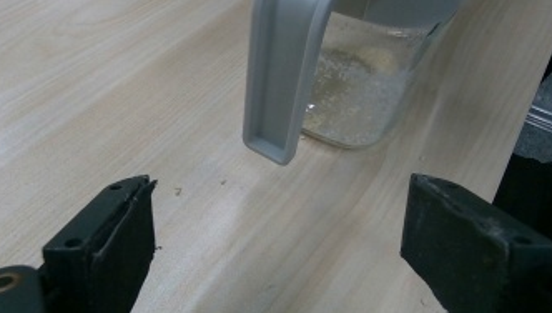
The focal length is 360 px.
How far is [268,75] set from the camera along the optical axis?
0.411 ft

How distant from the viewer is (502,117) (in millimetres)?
207

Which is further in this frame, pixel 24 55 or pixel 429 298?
pixel 24 55

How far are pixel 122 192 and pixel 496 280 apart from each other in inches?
3.14

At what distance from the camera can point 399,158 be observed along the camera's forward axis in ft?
0.600

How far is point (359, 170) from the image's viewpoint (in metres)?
0.177

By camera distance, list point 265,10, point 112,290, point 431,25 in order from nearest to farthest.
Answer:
point 112,290 → point 265,10 → point 431,25

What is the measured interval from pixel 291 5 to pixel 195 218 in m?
0.094

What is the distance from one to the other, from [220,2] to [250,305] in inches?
8.19

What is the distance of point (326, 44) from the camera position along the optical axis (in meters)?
0.141

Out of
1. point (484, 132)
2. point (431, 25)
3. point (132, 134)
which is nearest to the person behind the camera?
point (431, 25)

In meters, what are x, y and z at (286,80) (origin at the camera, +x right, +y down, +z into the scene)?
(0.003, -0.025, 0.122)

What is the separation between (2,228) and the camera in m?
0.143

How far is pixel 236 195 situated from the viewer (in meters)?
0.163

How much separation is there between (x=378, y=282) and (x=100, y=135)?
0.146 metres

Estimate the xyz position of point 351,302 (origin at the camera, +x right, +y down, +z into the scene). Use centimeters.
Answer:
(2.9, 5.6, 13.8)

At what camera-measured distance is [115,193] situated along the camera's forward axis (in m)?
0.081

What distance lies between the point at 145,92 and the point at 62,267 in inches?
6.02

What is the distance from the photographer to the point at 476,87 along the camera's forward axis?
221mm

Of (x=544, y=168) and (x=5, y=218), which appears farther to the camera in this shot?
(x=544, y=168)

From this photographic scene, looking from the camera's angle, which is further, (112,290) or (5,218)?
(5,218)

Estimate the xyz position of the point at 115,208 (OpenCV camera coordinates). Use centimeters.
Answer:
(-3.4, 1.1, 7.4)

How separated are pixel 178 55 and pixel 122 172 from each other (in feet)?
0.288
